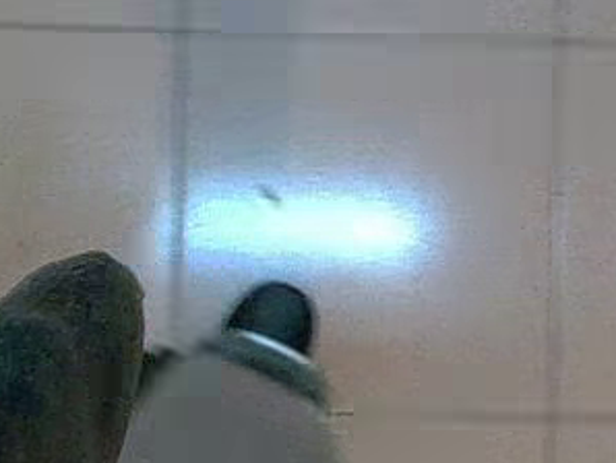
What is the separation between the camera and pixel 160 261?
65.1cm

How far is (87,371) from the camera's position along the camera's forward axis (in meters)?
0.082

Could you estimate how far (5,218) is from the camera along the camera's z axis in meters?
0.655

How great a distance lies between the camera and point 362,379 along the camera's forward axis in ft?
2.102

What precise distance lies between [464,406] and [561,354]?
86 millimetres

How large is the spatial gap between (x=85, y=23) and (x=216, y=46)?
0.101 metres

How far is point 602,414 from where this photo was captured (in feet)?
2.075

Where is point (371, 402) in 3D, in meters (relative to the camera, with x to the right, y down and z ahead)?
(0.050, 0.132, 0.641)

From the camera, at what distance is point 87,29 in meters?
0.652

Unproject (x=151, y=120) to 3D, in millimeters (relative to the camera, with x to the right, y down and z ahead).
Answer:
(-120, -86, 657)

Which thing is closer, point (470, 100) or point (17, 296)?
point (17, 296)

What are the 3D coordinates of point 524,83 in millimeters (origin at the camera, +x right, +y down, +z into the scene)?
(169, -115, 643)

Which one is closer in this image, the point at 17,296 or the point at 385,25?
the point at 17,296

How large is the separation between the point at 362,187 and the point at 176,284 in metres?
0.163

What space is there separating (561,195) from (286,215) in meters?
0.215

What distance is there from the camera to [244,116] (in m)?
0.653

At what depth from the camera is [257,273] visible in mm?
651

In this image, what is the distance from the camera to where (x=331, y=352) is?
25.28 inches

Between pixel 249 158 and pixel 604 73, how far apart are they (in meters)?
0.286

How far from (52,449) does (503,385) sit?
0.598m

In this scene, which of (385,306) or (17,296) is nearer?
(17,296)
